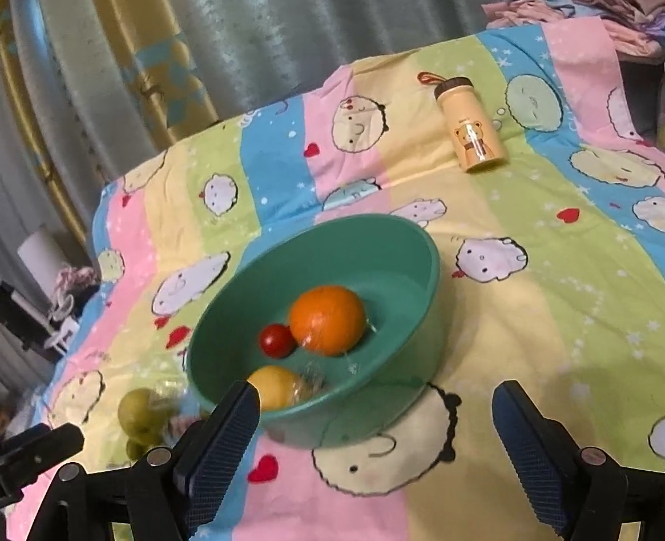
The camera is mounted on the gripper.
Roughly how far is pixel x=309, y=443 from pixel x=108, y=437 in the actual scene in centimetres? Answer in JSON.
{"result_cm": 30.3}

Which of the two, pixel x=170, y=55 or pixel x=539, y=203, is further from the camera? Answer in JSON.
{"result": "pixel x=170, y=55"}

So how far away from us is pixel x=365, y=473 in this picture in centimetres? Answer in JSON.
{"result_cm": 19.7}

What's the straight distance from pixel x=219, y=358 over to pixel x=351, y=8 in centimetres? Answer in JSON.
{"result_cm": 97.2}

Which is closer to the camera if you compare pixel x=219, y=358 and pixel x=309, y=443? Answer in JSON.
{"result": "pixel x=309, y=443"}

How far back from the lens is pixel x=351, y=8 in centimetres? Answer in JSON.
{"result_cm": 79.6}

